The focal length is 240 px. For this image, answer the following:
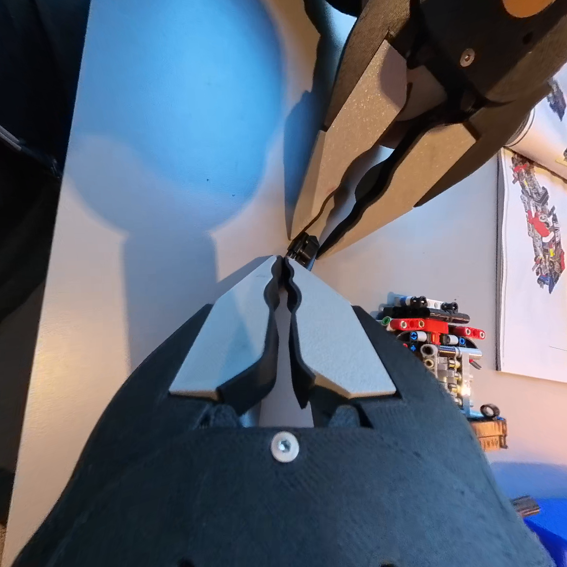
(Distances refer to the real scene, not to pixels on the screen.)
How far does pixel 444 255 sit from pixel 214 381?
0.234 meters

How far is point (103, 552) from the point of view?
37 mm

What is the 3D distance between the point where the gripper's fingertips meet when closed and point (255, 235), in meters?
0.026

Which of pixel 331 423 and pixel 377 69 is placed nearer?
pixel 331 423

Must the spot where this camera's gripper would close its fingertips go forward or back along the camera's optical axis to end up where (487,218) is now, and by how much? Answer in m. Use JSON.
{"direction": "forward", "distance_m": 0.097}

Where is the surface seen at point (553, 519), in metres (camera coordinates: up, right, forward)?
(-0.184, 0.211, 0.185)

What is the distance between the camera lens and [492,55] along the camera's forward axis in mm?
101

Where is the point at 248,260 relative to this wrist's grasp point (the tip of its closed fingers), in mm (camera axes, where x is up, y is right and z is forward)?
(0, -22, 0)

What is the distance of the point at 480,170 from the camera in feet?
0.834

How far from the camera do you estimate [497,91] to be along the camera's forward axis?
107mm

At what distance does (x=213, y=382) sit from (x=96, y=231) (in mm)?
112

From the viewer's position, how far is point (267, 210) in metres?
0.162

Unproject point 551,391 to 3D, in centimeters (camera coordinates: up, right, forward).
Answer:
(-11.6, 28.6, 25.4)

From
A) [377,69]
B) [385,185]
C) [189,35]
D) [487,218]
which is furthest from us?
[487,218]

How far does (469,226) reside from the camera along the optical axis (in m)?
0.237

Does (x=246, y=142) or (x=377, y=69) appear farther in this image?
(x=246, y=142)

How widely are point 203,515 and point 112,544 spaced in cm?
1.4

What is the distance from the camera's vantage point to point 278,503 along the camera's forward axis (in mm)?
42

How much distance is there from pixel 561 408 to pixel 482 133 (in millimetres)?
321

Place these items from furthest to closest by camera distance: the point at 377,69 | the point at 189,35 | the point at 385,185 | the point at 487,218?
1. the point at 487,218
2. the point at 189,35
3. the point at 385,185
4. the point at 377,69

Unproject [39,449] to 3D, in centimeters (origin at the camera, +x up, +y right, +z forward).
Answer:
(-7.5, -11.0, 10.7)

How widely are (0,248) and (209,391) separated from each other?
19.0cm

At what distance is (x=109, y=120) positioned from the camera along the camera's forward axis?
0.435ft

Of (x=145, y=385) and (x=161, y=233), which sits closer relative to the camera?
(x=145, y=385)

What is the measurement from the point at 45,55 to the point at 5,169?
80 millimetres

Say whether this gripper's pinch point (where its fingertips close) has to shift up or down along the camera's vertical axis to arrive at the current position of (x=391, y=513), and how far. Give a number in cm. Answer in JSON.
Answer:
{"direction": "down", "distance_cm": 5.4}

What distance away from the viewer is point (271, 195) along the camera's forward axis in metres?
0.163
